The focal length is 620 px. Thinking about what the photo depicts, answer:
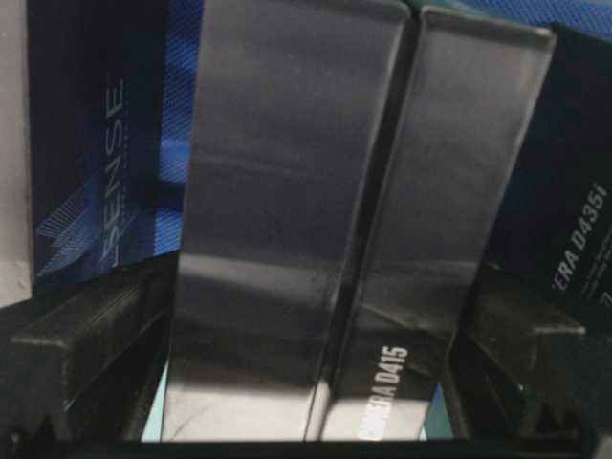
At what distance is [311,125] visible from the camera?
0.117m

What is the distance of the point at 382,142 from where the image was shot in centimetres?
11.9

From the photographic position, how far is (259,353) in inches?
5.43

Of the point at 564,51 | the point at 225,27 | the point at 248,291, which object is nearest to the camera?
the point at 225,27

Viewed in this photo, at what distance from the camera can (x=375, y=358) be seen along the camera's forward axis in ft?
0.456

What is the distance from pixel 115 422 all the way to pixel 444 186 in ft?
0.257

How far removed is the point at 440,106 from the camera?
0.115 meters

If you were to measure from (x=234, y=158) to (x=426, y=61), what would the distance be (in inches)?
1.57

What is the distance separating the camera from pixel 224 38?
0.364 feet

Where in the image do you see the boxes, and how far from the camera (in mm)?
[286, 210], 124 mm

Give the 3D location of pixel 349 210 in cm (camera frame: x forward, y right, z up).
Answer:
(12.4, 0.9, 0.5)

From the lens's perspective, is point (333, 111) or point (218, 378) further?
point (218, 378)

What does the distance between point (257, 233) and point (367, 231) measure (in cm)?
2.2

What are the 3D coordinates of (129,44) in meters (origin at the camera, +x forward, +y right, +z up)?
(0.152, -0.042, 0.047)

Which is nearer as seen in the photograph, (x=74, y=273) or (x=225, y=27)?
(x=225, y=27)

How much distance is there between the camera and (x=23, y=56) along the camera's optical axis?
102mm

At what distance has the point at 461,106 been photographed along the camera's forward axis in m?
0.115
